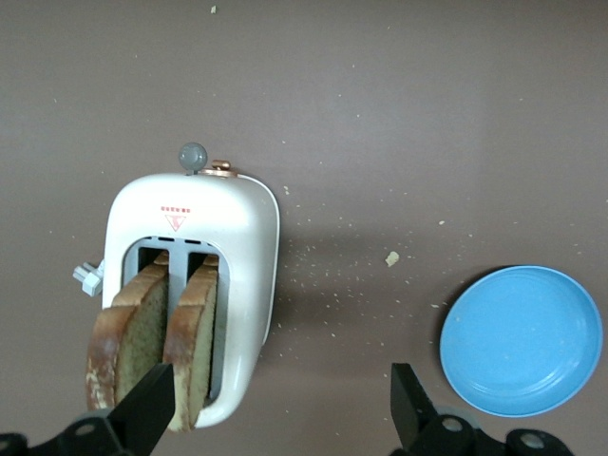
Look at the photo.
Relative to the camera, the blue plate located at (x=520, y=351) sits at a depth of 18.5 inches.
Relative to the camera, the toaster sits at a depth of 11.5 inches.
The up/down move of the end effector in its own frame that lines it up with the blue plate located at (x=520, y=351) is 4.6 inches down.
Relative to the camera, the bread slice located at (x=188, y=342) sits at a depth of 9.3 inches.
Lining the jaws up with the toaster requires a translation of 2.9 inches left and 2.6 inches up.
